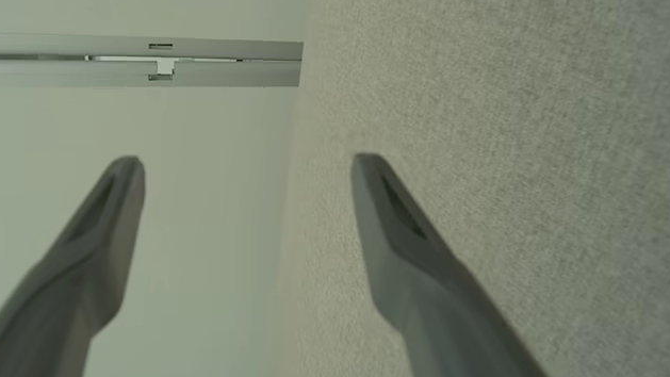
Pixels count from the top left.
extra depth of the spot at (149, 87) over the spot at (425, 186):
0.51 m
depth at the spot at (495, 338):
0.07 m
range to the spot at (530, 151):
0.17 m
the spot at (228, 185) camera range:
0.84 m
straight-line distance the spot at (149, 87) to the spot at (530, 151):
0.65 m
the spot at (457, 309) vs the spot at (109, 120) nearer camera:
the spot at (457, 309)
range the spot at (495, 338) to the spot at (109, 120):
0.74 m
